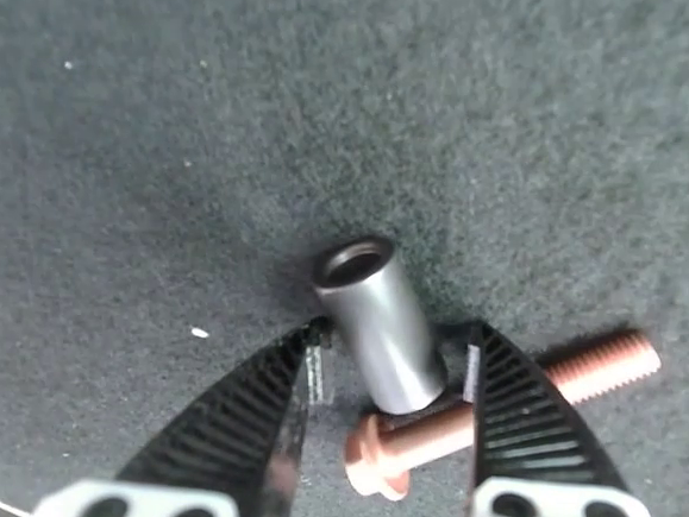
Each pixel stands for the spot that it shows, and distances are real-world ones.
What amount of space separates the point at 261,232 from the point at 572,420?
0.236ft

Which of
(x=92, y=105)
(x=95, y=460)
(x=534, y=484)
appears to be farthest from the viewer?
(x=95, y=460)

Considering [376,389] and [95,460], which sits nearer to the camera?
[376,389]

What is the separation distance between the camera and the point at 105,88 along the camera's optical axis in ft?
0.355

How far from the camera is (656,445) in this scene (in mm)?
146

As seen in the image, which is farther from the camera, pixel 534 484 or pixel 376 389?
pixel 376 389

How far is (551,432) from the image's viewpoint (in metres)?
0.091

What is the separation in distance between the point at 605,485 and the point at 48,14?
0.412 ft

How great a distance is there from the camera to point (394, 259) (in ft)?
0.381

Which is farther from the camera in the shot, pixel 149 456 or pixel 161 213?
pixel 161 213

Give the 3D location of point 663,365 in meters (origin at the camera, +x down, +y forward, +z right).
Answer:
(0.026, 0.132, 0.078)

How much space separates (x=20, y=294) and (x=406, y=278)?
0.098 m

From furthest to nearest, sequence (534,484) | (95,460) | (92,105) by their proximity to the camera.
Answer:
(95,460) > (92,105) > (534,484)

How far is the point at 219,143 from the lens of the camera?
4.35 inches

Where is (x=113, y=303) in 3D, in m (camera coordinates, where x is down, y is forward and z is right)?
(0.011, 0.136, -0.057)

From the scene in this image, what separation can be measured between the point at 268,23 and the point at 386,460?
10.6cm

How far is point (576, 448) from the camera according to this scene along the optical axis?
8.8 centimetres

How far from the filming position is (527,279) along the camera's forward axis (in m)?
0.122

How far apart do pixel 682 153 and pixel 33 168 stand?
0.441 ft

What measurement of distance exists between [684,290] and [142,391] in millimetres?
138

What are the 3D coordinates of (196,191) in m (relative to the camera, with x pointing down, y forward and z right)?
(-0.014, 0.117, -0.032)

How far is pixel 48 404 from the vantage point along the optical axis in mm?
160

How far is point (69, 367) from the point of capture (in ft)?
0.492
